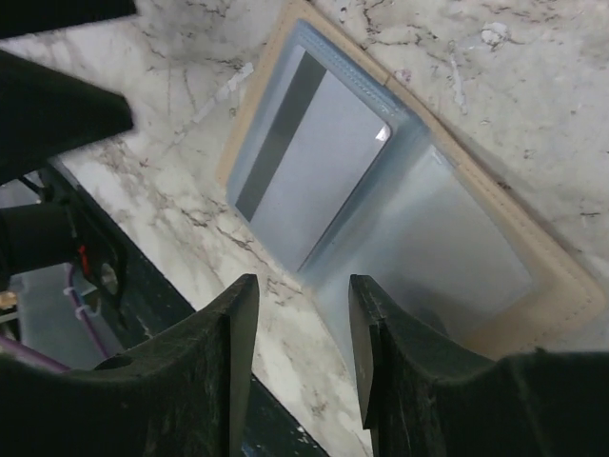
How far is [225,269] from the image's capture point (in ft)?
0.84

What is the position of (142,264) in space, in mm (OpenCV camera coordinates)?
(-134, 30, 347)

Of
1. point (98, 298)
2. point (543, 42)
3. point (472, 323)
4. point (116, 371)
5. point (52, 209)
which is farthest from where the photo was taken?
point (98, 298)

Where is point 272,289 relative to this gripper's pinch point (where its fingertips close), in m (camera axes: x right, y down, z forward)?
(-0.018, 0.014, 0.079)

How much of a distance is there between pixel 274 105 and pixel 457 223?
91mm

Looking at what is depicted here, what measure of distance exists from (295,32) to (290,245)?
0.301 feet

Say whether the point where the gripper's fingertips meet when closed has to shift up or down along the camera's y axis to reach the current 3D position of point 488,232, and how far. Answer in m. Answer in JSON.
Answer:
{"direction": "up", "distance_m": 0.018}

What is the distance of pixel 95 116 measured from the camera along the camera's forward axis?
140 mm

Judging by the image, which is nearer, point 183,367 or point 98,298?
point 183,367

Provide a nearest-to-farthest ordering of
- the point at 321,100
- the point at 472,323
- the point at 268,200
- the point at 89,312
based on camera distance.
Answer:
the point at 472,323 < the point at 321,100 < the point at 268,200 < the point at 89,312

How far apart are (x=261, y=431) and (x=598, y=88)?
0.26m

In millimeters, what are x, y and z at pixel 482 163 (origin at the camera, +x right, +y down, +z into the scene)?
(59, -22, 134)

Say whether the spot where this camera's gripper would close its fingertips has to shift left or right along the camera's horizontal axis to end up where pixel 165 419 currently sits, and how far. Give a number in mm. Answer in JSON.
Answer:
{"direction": "left", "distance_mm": 20}

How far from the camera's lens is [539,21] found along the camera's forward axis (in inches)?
4.48

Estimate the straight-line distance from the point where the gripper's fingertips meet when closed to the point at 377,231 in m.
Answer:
0.04

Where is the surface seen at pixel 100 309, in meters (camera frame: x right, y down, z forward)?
(-0.213, 0.085, 0.439)

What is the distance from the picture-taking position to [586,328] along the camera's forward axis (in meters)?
0.12

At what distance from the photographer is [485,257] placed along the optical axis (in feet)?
0.43

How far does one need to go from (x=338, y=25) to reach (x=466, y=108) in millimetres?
64

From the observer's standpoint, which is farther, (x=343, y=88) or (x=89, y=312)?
(x=89, y=312)

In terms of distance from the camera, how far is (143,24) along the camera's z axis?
265 millimetres

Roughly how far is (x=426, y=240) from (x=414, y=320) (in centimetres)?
5.6

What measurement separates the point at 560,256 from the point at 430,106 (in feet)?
0.21

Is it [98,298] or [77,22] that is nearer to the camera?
[77,22]

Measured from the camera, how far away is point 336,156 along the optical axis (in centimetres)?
16.0

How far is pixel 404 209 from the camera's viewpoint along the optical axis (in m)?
0.15

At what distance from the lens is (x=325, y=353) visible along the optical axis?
208 millimetres
